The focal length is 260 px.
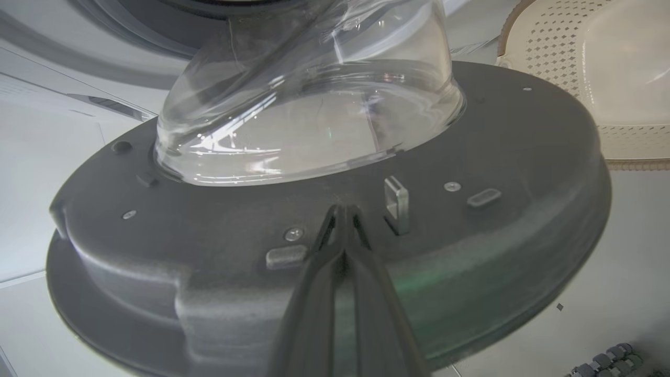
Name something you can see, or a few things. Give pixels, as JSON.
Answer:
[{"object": "metal latch hook", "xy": [396, 201]}]

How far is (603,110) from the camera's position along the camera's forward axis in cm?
33.5
